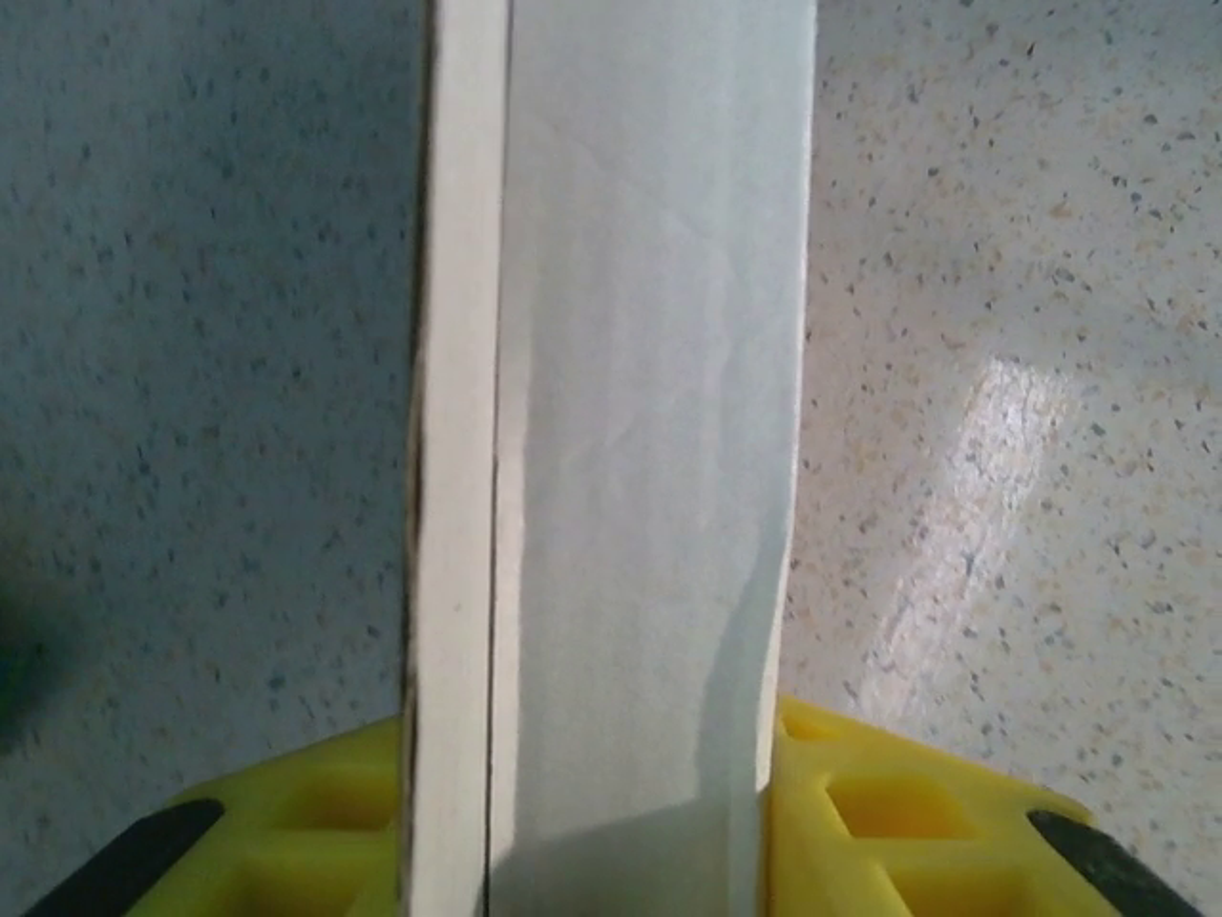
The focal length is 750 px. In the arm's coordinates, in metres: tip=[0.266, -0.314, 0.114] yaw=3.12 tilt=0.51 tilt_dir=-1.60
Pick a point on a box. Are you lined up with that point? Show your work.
Box: at (611, 440)
Spot straight below the gripper: (621, 730)
Gap right in the image ≈ -0.001 m
Gap up in the image ≈ 0.035 m
Image right, in the arm's axes = (cos(yaw), sin(yaw)) = (cos(3.12), sin(3.12)) = (-1.000, 0.022)
Image up, in the arm's axes = (-sin(yaw), cos(yaw)) = (-0.022, -1.000)
Move = gap right · image right + gap up · image up = -0.001 · (-1.000, 0.022) + 0.035 · (-0.022, -1.000) = (0.000, -0.035) m
New position = tip + move = (0.266, -0.314) + (0.000, -0.035) = (0.266, -0.349) m
Distance to move = √(0.000² + (-0.035)²) = 0.035 m
Lined up (within 0.02 m)? 0.035 ≥ 0.02, so no
